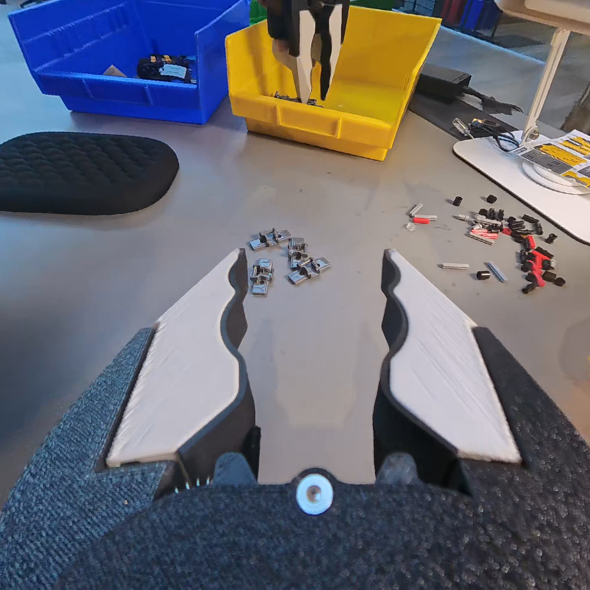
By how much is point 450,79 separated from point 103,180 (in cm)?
54.6

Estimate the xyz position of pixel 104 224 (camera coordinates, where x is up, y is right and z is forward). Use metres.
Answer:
(0.065, -0.172, 0.308)

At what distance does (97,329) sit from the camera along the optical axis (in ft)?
0.778

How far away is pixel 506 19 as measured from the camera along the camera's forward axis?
381.6 centimetres

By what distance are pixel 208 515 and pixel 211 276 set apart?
7.7 cm

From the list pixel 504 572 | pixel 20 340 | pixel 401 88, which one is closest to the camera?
pixel 504 572

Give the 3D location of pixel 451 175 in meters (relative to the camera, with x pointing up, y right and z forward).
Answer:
(0.144, 0.190, 0.374)

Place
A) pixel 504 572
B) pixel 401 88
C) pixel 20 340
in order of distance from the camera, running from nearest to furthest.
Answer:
pixel 504 572 < pixel 20 340 < pixel 401 88

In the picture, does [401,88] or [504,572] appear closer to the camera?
[504,572]

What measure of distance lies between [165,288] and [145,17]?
58.8 centimetres

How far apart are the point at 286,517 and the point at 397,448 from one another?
1.34 inches

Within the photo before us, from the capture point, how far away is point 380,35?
506 mm

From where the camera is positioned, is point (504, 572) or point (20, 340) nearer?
point (504, 572)

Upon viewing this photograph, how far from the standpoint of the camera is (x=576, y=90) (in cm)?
248.5

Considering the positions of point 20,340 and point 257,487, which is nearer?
point 257,487

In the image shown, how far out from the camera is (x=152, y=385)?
0.077 meters

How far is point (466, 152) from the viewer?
0.403 meters

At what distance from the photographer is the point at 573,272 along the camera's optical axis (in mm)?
276

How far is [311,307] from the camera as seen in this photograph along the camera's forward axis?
25.0 centimetres

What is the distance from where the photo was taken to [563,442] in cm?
6.0

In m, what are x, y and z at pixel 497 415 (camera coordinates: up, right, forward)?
(-0.025, 0.043, 0.066)

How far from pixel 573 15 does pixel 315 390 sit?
0.397 m

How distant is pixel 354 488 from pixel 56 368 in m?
0.230
